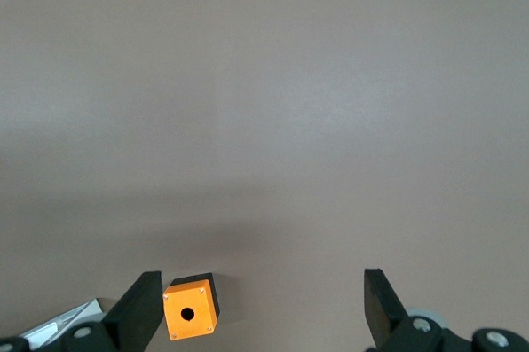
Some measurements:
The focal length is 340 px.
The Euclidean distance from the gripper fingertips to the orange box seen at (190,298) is 44.9 cm.
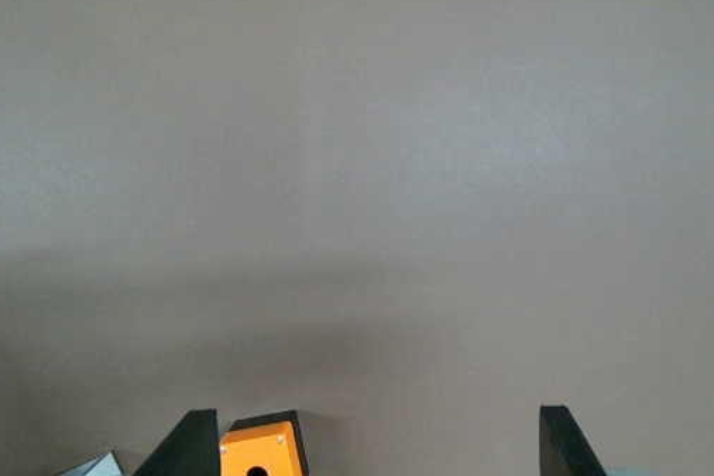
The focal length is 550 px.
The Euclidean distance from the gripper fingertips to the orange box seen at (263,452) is 44.4 cm.
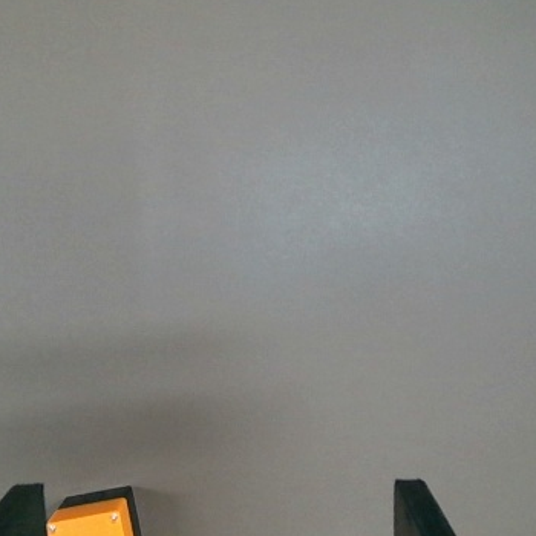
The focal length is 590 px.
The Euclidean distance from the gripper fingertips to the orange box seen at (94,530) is 44.9 cm.
